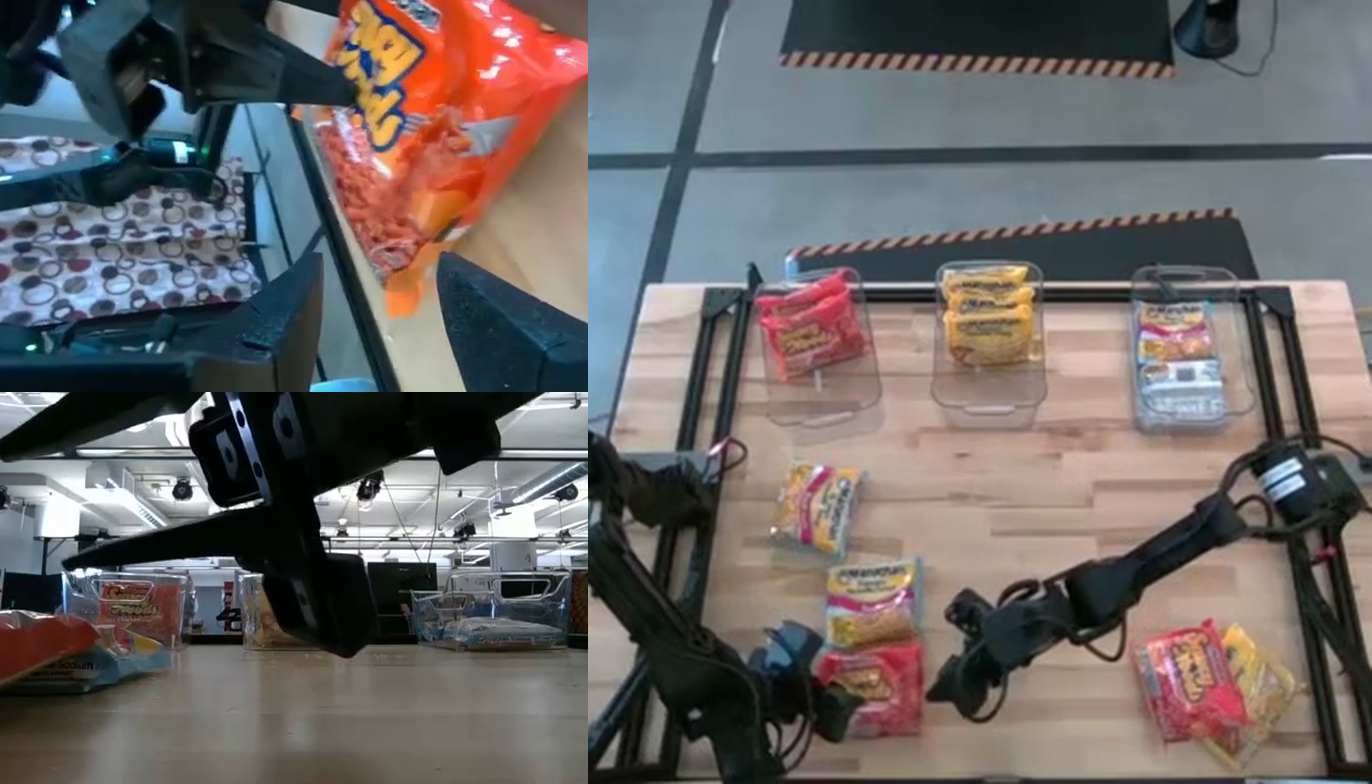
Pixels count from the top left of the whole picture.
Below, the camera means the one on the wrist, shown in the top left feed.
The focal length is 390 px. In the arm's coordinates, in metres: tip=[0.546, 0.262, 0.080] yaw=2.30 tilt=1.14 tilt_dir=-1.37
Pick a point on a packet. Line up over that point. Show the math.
Packet: pixel (409, 282)
Where the gripper would land: (543, 271)
Error right in the image ≈ -0.059 m
Error up in the image ≈ -0.006 m
Image right, in the arm's axes = (cos(yaw), sin(yaw)) = (cos(2.30), sin(2.30)) = (-0.666, 0.746)
Image up, in the arm's axes = (-sin(yaw), cos(yaw)) = (-0.746, -0.666)
Move = error right · image right + error up · image up = -0.059 · (-0.666, 0.746) + (-0.006) · (-0.746, -0.666) = (0.044, -0.040) m
New position = tip + move = (0.546, 0.262) + (0.044, -0.040) = (0.590, 0.222) m
Length of the move = √(0.044² + (-0.040)²) = 0.059 m
Lined up before moving (within 0.02 m)? 0.059 ≥ 0.02, so no
